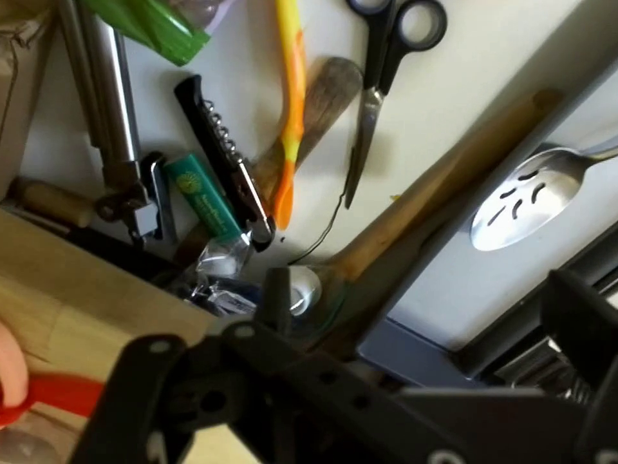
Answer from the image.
Straight-line distance, the surface at (116, 165) to the yellow-orange utensil at (293, 97): 12.7 centimetres.
Going straight from the surface at (464, 49) to the corkscrew at (212, 135) covers 16.0 centimetres.
The corkscrew at (212, 135) appears at a camera distance of 30.5 centimetres.
Of the surface at (116, 165) and the surface at (183, 269), the one farther from the camera is the surface at (183, 269).
